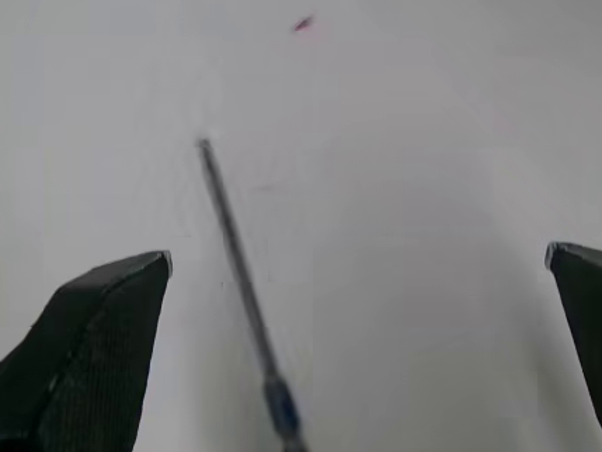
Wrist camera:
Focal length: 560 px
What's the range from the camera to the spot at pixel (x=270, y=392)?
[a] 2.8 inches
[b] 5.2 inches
b
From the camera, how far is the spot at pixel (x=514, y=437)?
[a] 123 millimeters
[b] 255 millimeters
a
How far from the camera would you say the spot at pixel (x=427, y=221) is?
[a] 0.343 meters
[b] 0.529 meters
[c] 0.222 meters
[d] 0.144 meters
d
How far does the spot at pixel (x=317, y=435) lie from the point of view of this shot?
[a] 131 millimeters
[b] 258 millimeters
a
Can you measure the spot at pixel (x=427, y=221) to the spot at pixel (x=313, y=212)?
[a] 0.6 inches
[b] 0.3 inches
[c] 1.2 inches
c
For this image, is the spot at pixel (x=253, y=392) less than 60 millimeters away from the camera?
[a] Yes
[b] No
b
